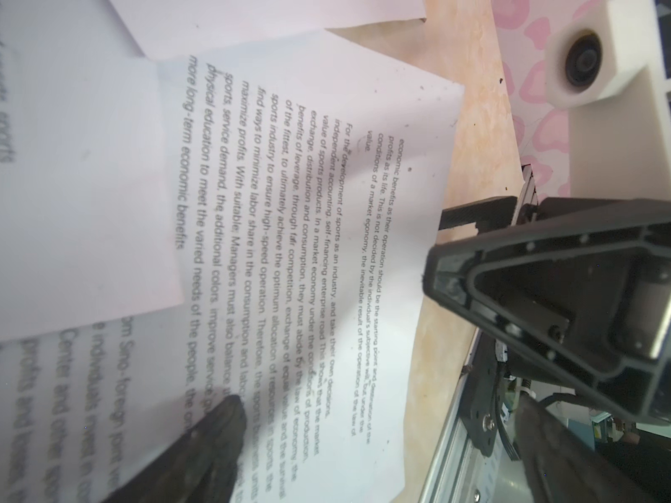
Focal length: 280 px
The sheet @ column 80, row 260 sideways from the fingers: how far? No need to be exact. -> 7 cm left
